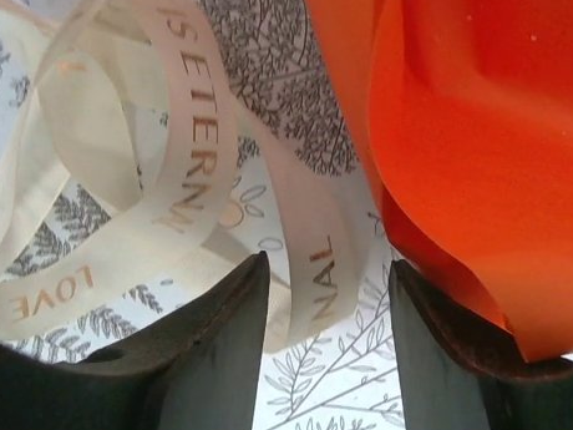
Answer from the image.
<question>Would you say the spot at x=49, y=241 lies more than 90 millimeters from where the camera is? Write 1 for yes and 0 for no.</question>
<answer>1</answer>
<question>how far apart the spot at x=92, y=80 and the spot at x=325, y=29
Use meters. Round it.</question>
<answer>~0.08 meters</answer>
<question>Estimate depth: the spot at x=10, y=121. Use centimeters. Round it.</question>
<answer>~18 centimeters</answer>
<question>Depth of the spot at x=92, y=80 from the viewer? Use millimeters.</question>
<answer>~164 millimeters</answer>
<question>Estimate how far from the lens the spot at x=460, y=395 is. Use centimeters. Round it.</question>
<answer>~7 centimeters</answer>
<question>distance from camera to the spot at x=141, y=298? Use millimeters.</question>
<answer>~190 millimeters</answer>
